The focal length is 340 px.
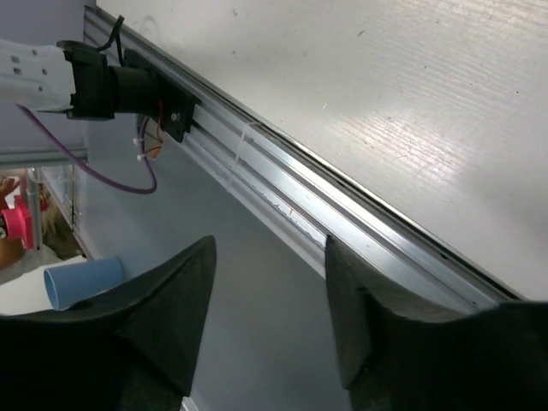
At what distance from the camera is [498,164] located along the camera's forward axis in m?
0.222

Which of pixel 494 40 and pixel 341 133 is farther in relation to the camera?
pixel 341 133

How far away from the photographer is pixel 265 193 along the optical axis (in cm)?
37.9

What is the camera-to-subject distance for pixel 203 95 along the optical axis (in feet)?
1.395

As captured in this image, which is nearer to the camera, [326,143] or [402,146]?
[402,146]

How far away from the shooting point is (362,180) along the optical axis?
29.4cm

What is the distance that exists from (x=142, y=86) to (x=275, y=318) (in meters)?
0.351

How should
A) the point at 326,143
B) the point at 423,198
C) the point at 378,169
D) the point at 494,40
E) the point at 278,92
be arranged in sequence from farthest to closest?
the point at 278,92, the point at 326,143, the point at 378,169, the point at 423,198, the point at 494,40

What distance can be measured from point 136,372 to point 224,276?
0.394 m

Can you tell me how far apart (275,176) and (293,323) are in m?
0.166

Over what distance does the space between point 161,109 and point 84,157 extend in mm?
387

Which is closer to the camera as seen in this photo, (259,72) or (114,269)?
(259,72)

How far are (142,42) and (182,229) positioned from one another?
0.956ft

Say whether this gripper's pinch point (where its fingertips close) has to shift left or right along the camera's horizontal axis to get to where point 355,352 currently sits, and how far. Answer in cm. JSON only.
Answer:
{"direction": "right", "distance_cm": 2.4}

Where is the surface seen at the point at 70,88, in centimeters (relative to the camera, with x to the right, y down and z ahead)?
(-23.3, -12.8, 37.0)

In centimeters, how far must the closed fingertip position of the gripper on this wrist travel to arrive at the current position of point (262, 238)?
24.6

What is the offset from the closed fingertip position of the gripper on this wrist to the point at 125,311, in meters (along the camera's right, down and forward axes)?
(-0.027, 0.004, -0.080)

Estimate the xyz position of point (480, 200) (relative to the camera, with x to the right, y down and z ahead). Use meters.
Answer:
(0.140, -0.002, 0.233)

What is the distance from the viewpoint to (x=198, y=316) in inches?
4.74

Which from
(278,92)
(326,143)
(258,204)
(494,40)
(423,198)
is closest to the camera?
(494,40)

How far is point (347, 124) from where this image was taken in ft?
0.969

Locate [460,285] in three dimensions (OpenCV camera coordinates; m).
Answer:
(0.134, 0.061, 0.250)

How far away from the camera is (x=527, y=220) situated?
21.6 cm

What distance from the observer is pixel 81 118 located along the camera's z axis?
0.407m

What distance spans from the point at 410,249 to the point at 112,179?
60.4cm

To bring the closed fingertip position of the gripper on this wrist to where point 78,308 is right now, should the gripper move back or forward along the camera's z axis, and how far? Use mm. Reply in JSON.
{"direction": "back", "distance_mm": 77}

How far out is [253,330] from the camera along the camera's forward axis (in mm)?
432
